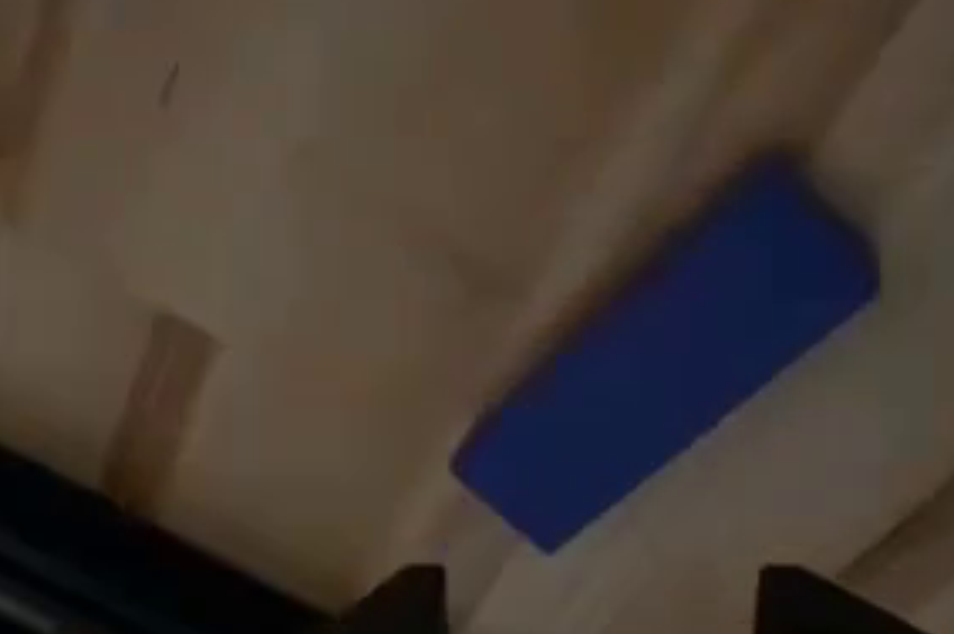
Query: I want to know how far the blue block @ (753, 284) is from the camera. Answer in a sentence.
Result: The camera is separated from the blue block @ (753, 284) by 15.6 centimeters.
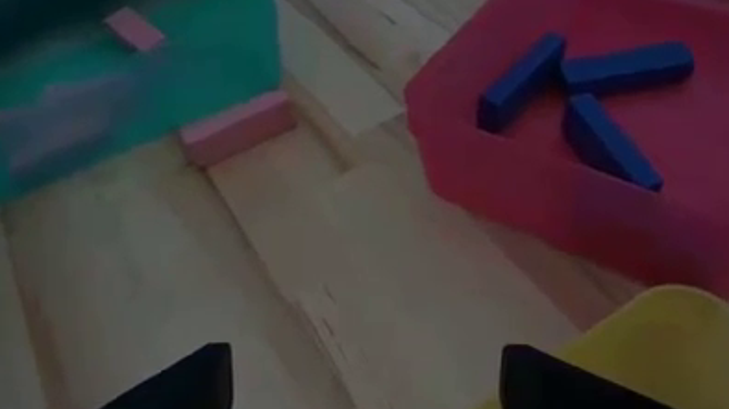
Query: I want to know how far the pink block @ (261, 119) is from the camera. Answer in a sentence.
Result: The camera is separated from the pink block @ (261, 119) by 40.0 centimeters.
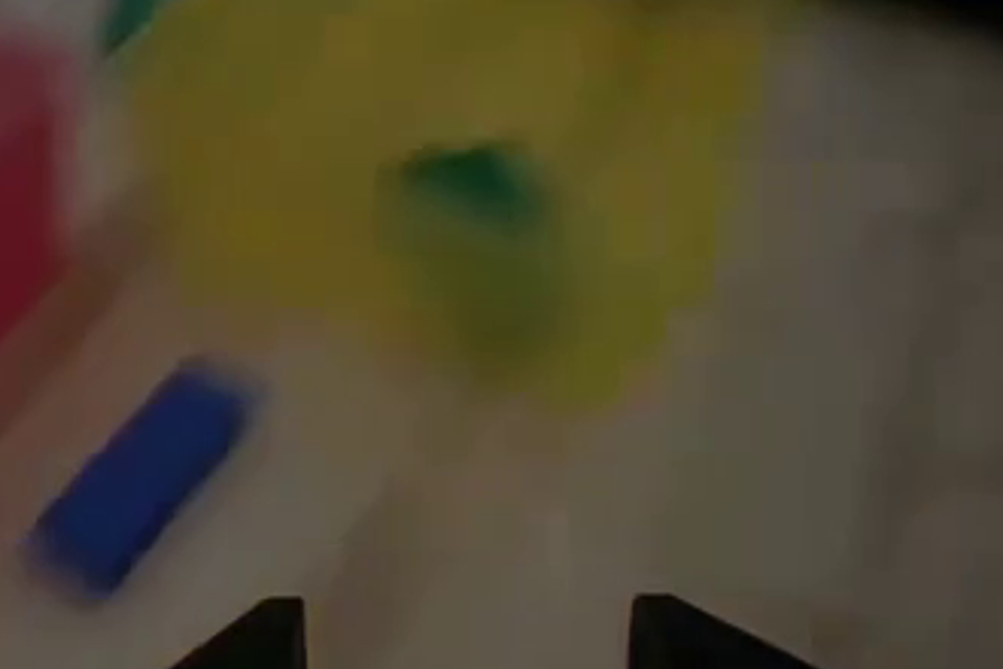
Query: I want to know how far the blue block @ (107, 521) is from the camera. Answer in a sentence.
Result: The camera is separated from the blue block @ (107, 521) by 26.4 centimeters.
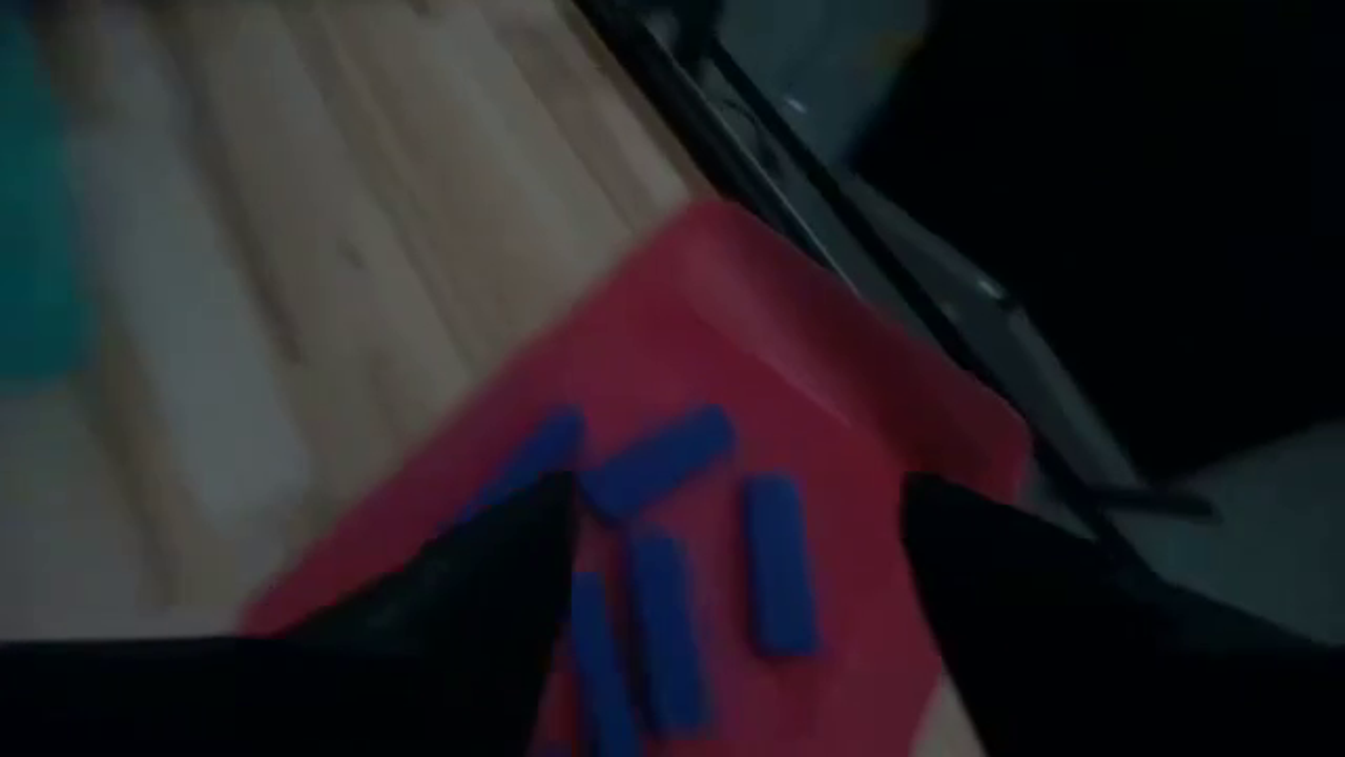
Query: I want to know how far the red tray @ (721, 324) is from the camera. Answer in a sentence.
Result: The camera is separated from the red tray @ (721, 324) by 35.7 centimeters.
